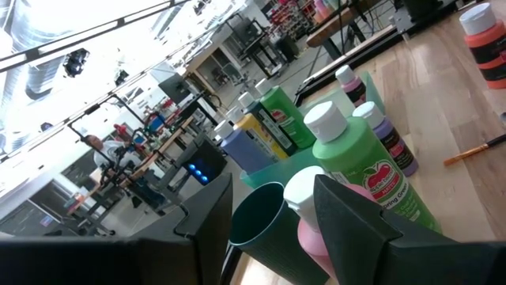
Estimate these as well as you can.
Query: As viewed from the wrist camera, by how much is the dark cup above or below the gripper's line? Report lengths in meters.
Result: down 0.135 metres
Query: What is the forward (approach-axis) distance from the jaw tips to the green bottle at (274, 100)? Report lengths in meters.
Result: around 0.400 metres
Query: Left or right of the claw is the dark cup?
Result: right
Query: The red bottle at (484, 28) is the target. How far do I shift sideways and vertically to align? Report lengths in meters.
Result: right 0.242 metres and up 0.081 metres
